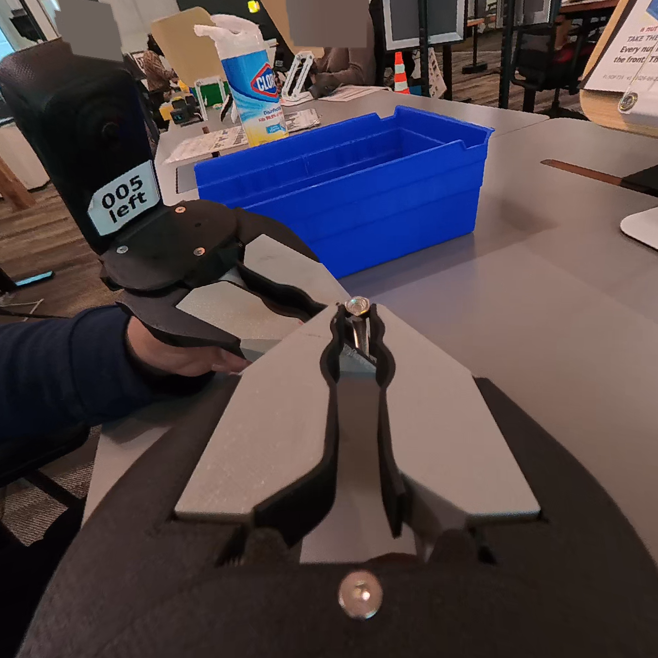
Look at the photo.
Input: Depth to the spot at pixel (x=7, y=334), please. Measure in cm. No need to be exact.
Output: 32 cm
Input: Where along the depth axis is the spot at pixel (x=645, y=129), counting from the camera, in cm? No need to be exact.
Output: 26 cm
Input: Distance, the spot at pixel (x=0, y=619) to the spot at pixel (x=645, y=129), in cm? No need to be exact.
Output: 61 cm
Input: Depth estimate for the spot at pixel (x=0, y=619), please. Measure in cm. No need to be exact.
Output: 30 cm
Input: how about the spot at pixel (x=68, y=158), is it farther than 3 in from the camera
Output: yes
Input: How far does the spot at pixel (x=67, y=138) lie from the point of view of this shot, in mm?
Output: 158 mm
